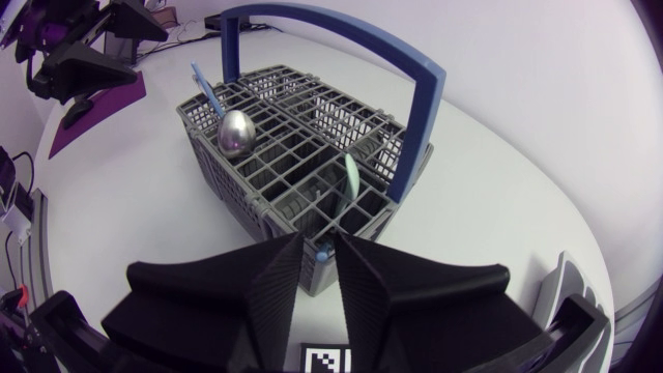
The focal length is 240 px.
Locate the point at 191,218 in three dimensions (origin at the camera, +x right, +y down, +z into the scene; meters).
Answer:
(-0.162, 0.054, 0.256)

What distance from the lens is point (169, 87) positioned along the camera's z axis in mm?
468

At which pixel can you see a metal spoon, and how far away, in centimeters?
(236,132), 15.5 centimeters

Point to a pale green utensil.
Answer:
(350,178)

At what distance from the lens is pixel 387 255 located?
6.4cm

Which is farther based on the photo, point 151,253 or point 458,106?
point 458,106

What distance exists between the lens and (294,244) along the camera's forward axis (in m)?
0.081

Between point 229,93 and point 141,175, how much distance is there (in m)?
0.211

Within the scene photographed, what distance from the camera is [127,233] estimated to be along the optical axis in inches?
8.84

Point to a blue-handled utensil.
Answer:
(204, 85)

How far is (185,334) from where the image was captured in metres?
0.032

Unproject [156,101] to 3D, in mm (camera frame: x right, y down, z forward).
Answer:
(-381, -170, 428)

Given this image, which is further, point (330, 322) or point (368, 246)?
point (330, 322)

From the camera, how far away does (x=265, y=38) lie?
0.721m

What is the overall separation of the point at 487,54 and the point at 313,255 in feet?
1.859

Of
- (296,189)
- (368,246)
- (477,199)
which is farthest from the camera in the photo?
(477,199)

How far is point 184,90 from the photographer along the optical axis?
0.457 metres

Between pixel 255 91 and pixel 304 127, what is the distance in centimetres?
7.9

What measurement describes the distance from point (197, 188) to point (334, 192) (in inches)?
8.72

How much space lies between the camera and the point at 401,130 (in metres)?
0.205
